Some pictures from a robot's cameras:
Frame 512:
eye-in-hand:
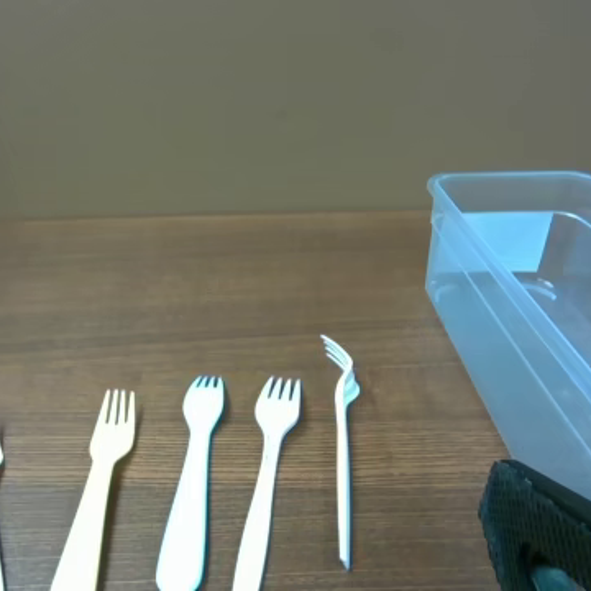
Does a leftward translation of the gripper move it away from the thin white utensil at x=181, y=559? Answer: no
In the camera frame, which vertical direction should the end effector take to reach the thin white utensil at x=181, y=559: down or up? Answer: down
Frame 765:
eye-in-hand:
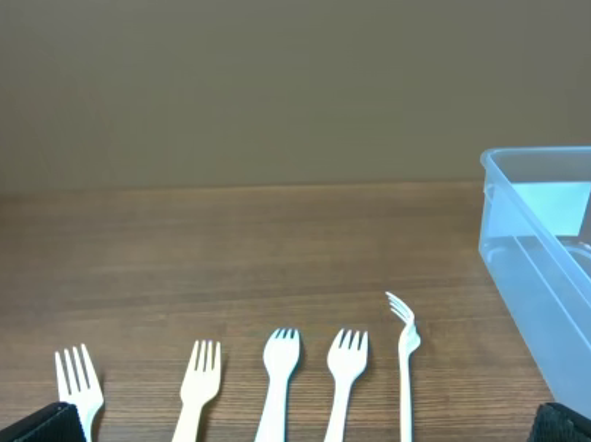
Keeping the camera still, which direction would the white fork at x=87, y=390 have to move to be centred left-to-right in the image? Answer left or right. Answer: right
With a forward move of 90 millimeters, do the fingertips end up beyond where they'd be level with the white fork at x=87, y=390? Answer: no
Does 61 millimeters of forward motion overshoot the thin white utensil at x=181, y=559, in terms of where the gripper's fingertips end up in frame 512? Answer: no
